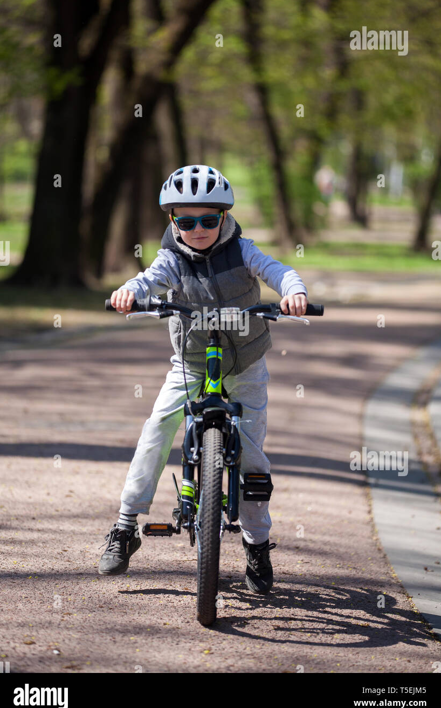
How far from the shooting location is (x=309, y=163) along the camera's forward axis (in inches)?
1243

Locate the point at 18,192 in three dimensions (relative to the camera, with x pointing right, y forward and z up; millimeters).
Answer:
(-10513, 51058, 8422)

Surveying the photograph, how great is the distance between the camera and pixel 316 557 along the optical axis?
487cm

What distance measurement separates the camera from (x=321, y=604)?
166 inches

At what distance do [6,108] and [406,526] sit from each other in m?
14.8

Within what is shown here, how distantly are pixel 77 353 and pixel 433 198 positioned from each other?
22.1m

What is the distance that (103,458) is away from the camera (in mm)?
6665

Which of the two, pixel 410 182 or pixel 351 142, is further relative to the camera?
pixel 410 182

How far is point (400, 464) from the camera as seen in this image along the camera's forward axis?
7171 mm

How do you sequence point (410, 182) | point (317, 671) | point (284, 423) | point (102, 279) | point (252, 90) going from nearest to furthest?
point (317, 671)
point (284, 423)
point (102, 279)
point (252, 90)
point (410, 182)

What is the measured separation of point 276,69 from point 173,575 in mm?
23267

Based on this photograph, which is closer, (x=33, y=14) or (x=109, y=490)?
(x=109, y=490)

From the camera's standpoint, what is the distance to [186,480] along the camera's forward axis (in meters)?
4.01

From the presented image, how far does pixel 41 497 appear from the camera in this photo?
18.3 feet

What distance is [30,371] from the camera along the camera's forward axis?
998 cm

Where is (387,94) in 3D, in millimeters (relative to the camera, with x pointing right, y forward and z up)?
(5289, 31068, 8221)

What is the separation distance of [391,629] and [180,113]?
75.1 ft

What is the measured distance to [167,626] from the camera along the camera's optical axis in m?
3.84

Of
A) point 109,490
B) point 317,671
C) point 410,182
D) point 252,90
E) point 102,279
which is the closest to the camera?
point 317,671

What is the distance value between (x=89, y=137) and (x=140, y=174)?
15.6ft

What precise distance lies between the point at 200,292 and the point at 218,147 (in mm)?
53023

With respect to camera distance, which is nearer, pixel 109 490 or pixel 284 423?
pixel 109 490

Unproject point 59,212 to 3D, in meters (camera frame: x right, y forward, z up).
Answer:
(-2.71, 16.50, 2.38)
